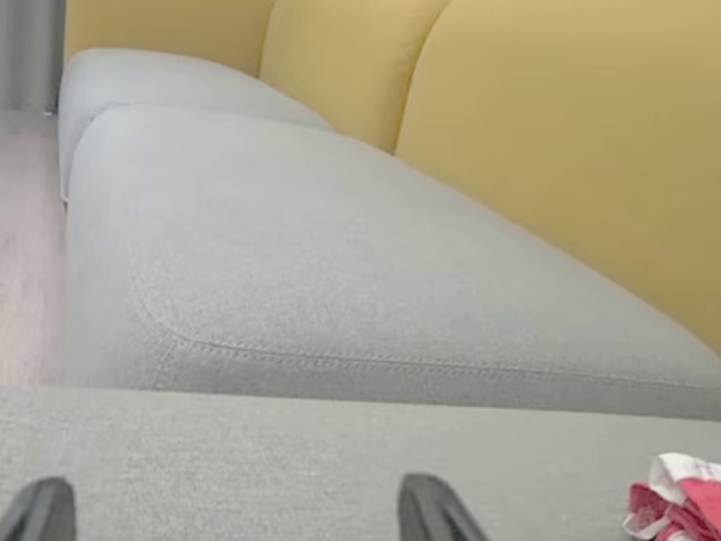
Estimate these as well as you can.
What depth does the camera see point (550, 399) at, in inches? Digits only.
26.9
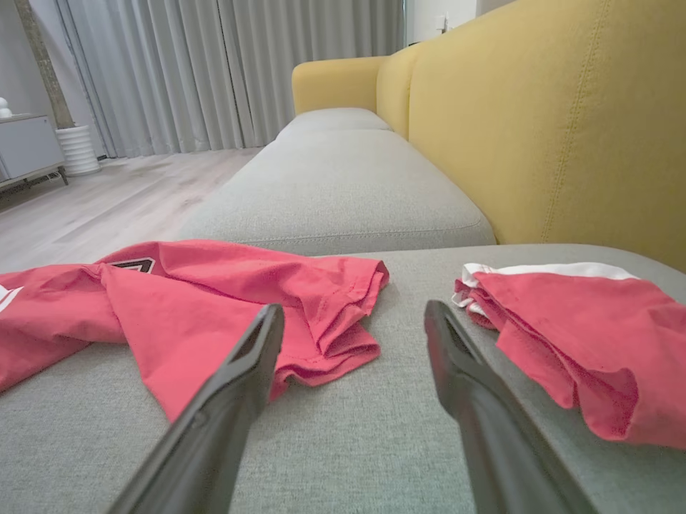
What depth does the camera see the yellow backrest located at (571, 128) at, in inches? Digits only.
18.2
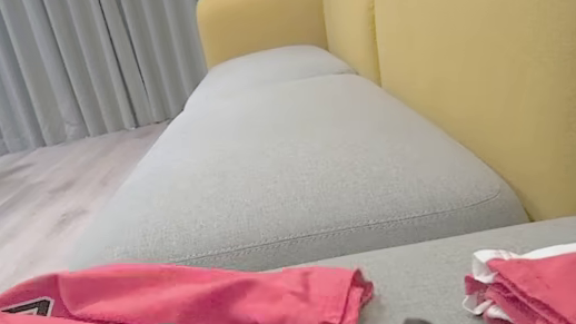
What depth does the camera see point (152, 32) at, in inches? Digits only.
141.5
